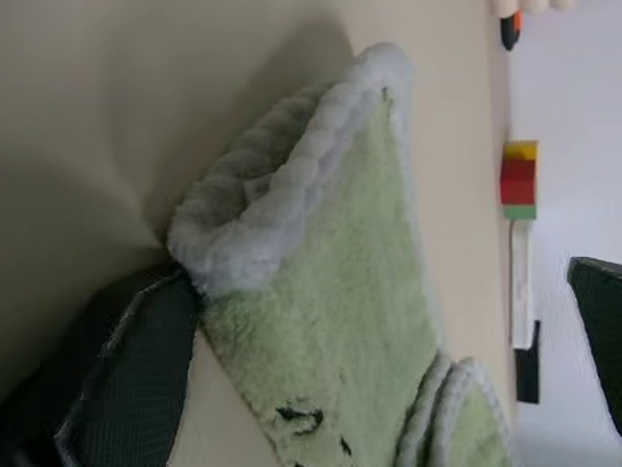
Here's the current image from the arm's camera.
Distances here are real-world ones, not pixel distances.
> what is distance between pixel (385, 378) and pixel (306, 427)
6.2 centimetres
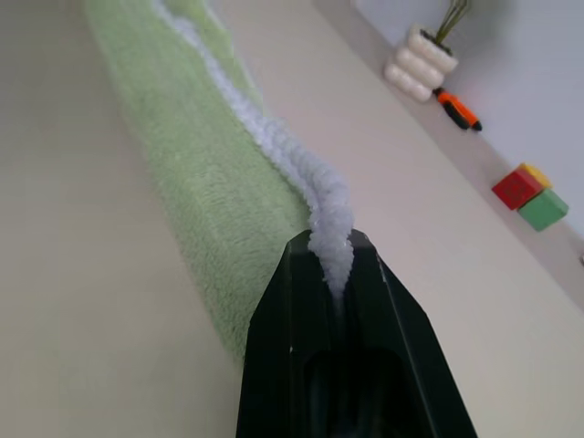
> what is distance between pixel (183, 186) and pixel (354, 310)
7.1 centimetres
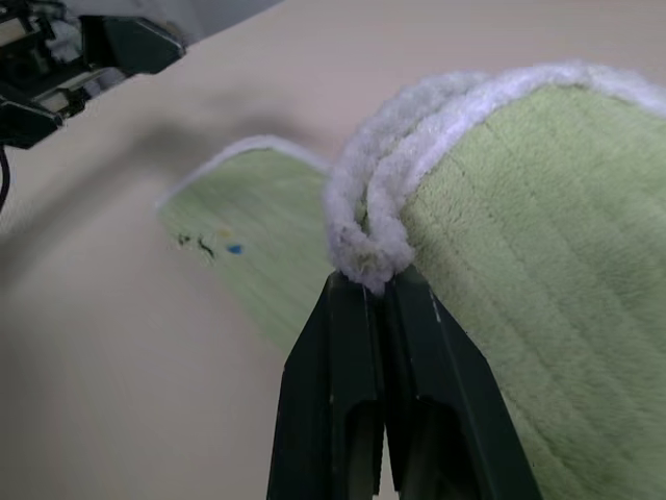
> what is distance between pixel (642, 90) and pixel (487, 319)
7.1 centimetres
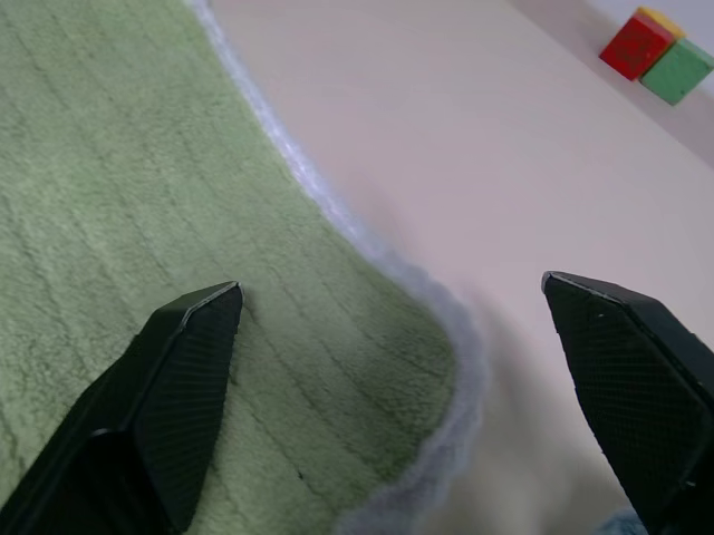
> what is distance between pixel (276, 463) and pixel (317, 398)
1.6 centimetres
